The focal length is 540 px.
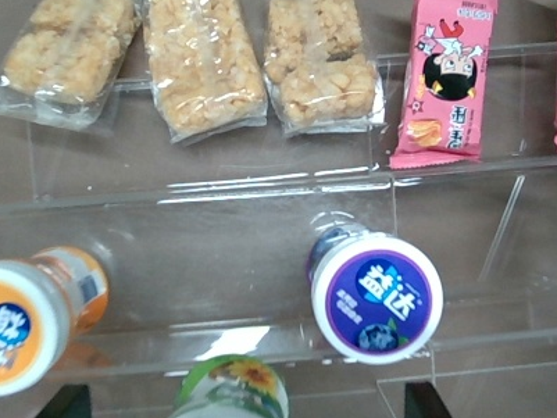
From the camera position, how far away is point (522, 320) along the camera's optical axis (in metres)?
0.397

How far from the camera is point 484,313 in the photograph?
39.6 centimetres

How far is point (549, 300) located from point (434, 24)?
224mm

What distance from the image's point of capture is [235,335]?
380mm

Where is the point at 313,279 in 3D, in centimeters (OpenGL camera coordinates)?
(1.6, -3.2, -23.9)

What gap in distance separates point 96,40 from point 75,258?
0.148 metres

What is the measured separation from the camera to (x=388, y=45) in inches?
15.40

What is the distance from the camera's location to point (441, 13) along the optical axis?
324mm

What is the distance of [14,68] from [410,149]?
25.4cm

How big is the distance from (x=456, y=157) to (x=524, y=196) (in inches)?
3.66

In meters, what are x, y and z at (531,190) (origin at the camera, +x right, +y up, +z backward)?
(0.189, 0.013, -0.395)

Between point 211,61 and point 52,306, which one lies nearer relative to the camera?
point 52,306

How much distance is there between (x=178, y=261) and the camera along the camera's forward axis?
1.280ft

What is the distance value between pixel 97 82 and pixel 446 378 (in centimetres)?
32.2

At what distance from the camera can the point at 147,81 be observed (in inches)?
14.56

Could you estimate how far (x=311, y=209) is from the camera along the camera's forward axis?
39.0 centimetres

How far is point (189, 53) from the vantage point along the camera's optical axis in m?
0.354

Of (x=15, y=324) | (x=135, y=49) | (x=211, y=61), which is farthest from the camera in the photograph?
(x=135, y=49)

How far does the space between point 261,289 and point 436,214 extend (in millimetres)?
140

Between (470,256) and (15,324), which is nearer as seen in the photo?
(15,324)

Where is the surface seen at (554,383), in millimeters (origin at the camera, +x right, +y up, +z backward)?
(208, -132, -398)

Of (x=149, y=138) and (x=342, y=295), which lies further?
(x=149, y=138)

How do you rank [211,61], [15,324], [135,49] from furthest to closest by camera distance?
[135,49] > [211,61] > [15,324]
